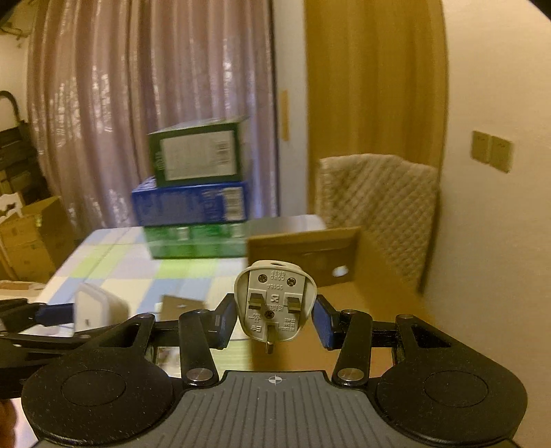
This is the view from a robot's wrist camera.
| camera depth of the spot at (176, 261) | 0.62 m |
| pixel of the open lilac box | open lilac box not visible |
